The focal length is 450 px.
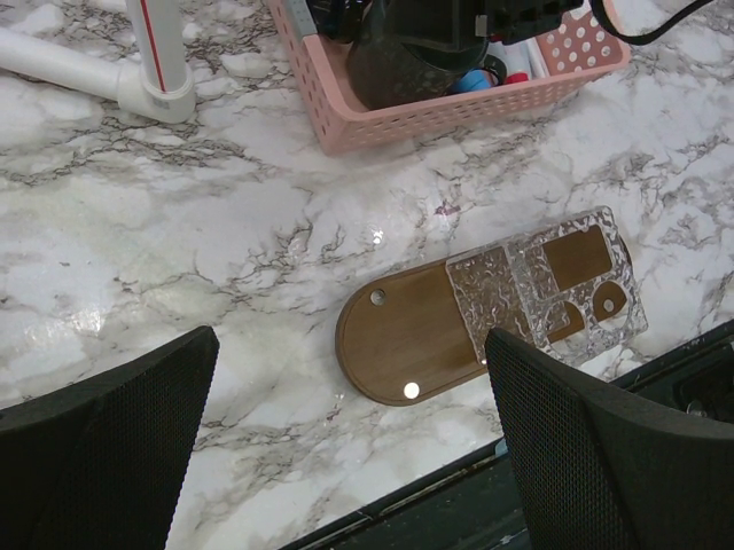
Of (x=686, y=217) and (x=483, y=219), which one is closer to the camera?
(x=483, y=219)

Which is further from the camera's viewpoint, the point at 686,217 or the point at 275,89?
the point at 686,217

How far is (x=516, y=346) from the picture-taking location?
0.12 m

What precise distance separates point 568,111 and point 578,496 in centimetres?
48.4

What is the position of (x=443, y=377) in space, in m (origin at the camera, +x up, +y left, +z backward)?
(-0.077, -0.057, -0.356)

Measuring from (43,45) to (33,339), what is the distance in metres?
0.20

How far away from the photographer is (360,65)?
1.181 feet

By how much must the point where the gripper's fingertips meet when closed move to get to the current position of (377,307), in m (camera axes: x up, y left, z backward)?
(-0.002, -0.012, -0.197)

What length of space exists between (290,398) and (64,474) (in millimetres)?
271

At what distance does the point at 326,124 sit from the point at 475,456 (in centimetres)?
30.2

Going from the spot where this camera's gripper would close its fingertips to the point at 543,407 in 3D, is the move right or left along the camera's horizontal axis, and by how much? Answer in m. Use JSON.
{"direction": "right", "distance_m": 0.046}

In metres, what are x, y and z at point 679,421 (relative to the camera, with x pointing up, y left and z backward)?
(-0.023, -0.051, -0.073)

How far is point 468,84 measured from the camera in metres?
0.40

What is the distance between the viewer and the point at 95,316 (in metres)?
0.31

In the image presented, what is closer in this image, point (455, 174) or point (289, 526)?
point (289, 526)

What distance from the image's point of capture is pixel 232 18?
36.8 cm

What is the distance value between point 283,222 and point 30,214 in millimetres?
171

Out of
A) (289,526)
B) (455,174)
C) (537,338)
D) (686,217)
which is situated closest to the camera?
(537,338)

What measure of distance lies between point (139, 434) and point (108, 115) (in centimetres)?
30.8

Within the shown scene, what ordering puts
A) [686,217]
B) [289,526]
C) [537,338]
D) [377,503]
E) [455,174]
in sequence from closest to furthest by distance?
[537,338], [289,526], [377,503], [455,174], [686,217]

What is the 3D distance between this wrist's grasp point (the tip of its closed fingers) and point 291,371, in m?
0.21

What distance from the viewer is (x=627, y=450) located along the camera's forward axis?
0.07 m

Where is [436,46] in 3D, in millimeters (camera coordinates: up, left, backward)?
(129, -36, -247)

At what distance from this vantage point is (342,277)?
36.8cm

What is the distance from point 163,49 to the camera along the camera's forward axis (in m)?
0.26

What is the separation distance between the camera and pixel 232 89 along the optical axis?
360 mm

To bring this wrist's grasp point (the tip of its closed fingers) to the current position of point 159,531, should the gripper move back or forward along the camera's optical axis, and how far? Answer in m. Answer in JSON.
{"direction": "back", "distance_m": 0.038}
